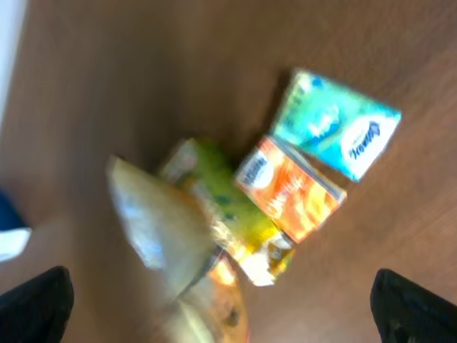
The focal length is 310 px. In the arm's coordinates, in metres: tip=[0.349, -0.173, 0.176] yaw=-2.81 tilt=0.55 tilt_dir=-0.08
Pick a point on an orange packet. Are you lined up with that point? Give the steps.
Orange packet: pixel (290, 191)
Going straight down, the gripper lands at: (326, 178)
Offset right in the picture ~ -0.024 m
Offset up in the picture ~ -0.011 m
Picture right, in the arm's axes = (cos(yaw), sin(yaw)) = (cos(-2.81), sin(-2.81)) = (-0.946, -0.326)
Picture up, in the arm's axes = (-sin(yaw), cos(yaw)) = (0.326, -0.946)
Move = offset right * picture right + offset up * picture up = -0.024 * (-0.946, -0.326) + (-0.011) * (0.326, -0.946) = (0.019, 0.018) m
Goal = tip + move = (0.349, -0.173) + (0.019, 0.018) = (0.368, -0.155) m
Length of the move = sqrt(0.019**2 + 0.018**2) = 0.026 m
Lined up (within 0.02 m)? 0.026 >= 0.02, so no
